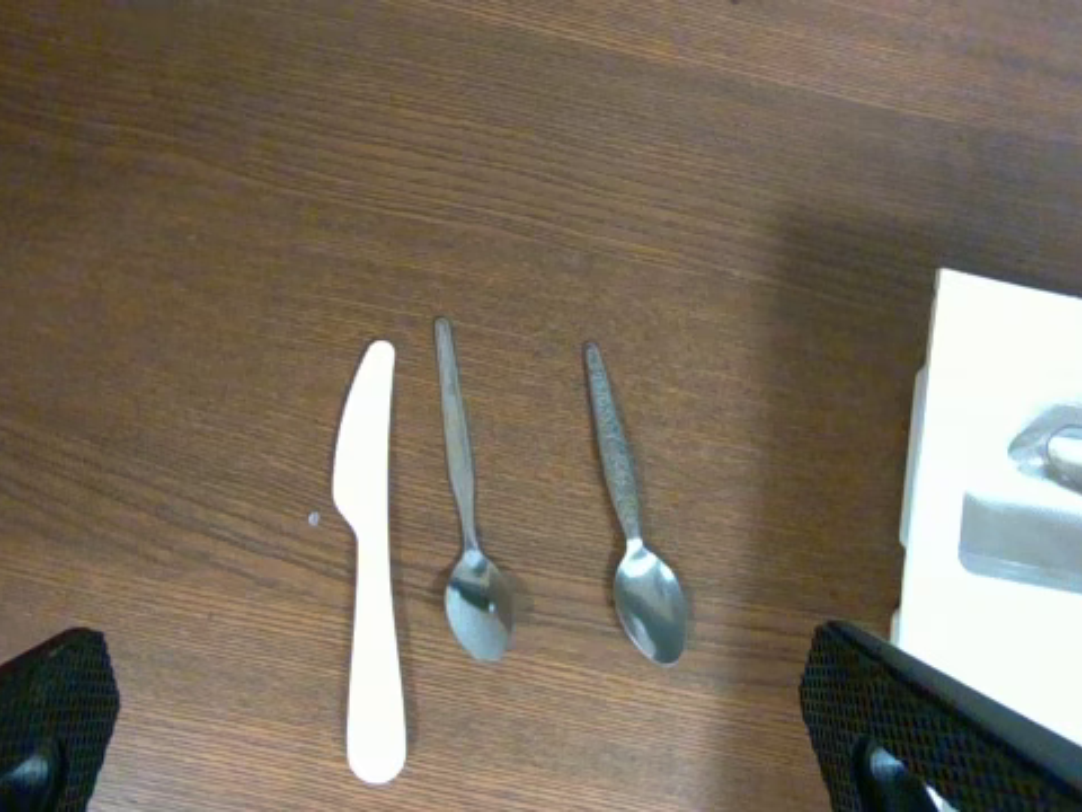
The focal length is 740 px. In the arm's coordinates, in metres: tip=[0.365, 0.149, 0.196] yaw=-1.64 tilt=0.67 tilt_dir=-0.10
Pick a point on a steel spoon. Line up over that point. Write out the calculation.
Steel spoon: pixel (650, 598)
Where the gripper would land: (450, 598)
Offset right in the picture ~ 0.081 m
Offset up in the picture ~ 0.001 m
Picture right, in the arm's axes = (cos(yaw), sin(yaw)) = (cos(-1.64), sin(-1.64)) = (-0.069, -0.998)
Picture up, in the arm's axes = (-sin(yaw), cos(yaw)) = (0.998, -0.069)
Move = offset right * picture right + offset up * picture up = 0.081 * (-0.069, -0.998) + 0.001 * (0.998, -0.069) = (-0.005, -0.081) m
Goal = tip + move = (0.365, 0.149) + (-0.005, -0.081) = (0.360, 0.068) m
Length of the move = sqrt((-0.005)**2 + (-0.081)**2) = 0.081 m
Already lined up (within 0.02 m)? 0.081 >= 0.02, so no
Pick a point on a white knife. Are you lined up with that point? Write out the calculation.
White knife: pixel (359, 470)
Where the gripper would land: (450, 598)
Offset right in the picture ~ -0.038 m
Offset up in the picture ~ 0.052 m
Picture right, in the arm's axes = (cos(yaw), sin(yaw)) = (cos(-1.64), sin(-1.64)) = (-0.069, -0.998)
Picture up, in the arm's axes = (-sin(yaw), cos(yaw)) = (0.998, -0.069)
Move = offset right * picture right + offset up * picture up = -0.038 * (-0.069, -0.998) + 0.052 * (0.998, -0.069) = (0.055, 0.034) m
Goal = tip + move = (0.365, 0.149) + (0.055, 0.034) = (0.420, 0.183) m
Length of the move = sqrt(0.055**2 + 0.034**2) = 0.065 m
Lined up (within 0.02 m)? 0.065 >= 0.02, so no
